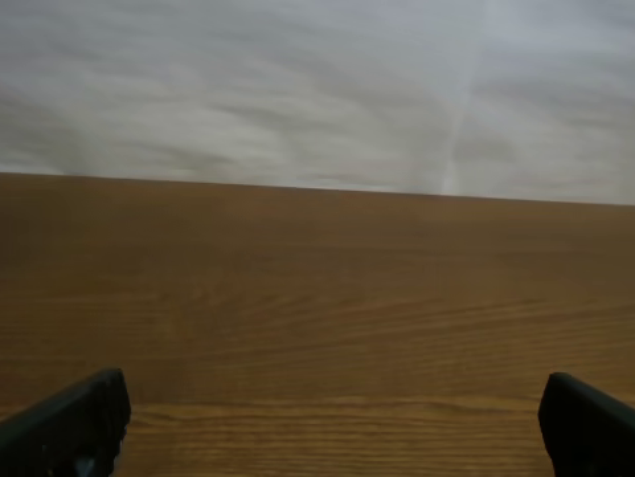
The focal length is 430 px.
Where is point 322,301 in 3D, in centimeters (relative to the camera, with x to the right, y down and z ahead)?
(0.5, 6.0, 41.3)

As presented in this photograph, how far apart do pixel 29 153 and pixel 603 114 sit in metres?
0.825

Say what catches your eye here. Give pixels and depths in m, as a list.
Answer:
- pale wall [339, 80]: 0.578 m

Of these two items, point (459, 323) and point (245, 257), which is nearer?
point (459, 323)

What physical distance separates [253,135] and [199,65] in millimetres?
113

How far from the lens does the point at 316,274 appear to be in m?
0.451

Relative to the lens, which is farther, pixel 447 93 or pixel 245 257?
pixel 447 93

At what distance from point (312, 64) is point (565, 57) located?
0.350m

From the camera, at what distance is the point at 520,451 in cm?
28.6

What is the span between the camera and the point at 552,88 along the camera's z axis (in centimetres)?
60.1

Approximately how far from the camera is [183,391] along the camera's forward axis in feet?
1.015

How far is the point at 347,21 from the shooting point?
54.3 cm

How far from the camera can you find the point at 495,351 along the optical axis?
370mm

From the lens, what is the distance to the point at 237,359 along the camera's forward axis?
33.9 cm

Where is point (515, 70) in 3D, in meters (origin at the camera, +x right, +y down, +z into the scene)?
(0.275, -0.232, 0.585)

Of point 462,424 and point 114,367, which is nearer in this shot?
point 462,424

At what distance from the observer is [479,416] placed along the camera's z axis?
309 mm

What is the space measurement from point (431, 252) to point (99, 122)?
46.8 cm
